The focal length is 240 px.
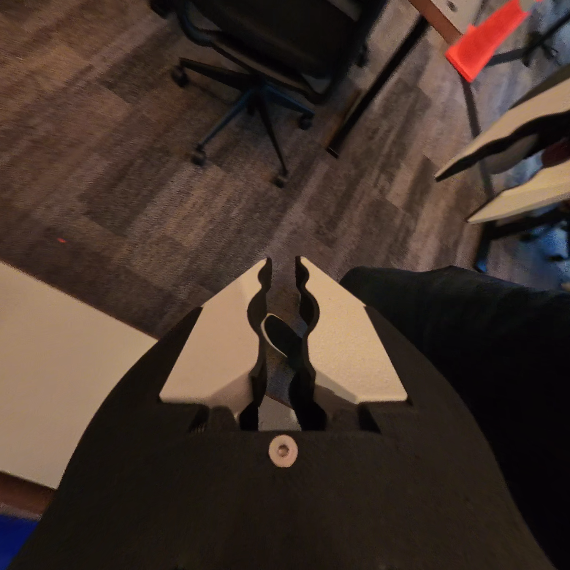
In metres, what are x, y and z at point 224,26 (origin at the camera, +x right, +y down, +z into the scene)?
(-0.166, -0.710, 0.657)

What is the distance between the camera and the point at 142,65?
1.063m

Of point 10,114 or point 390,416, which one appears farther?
point 10,114

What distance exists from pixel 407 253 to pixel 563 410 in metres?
1.349

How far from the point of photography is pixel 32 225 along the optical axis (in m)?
0.837

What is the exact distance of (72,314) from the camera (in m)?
0.256

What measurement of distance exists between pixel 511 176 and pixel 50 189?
2817 millimetres

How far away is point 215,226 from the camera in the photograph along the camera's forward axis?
105.6 centimetres

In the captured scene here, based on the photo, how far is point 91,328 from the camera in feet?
0.853

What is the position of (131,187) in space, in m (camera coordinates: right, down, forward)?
(-0.621, -0.395, 0.965)

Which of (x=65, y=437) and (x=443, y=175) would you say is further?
(x=65, y=437)

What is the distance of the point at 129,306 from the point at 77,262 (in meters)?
0.233

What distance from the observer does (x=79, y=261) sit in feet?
2.841

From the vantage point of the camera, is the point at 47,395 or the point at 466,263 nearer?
the point at 47,395

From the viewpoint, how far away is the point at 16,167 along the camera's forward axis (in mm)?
849

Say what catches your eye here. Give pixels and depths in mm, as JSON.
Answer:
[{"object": "dark trouser leg", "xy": [447, 339], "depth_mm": 257}, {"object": "dark shoe", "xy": [279, 334], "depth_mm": 1035}, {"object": "black office chair", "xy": [256, 92], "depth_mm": 1013}]

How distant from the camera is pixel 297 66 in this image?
0.726m

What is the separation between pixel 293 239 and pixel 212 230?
1.249 ft
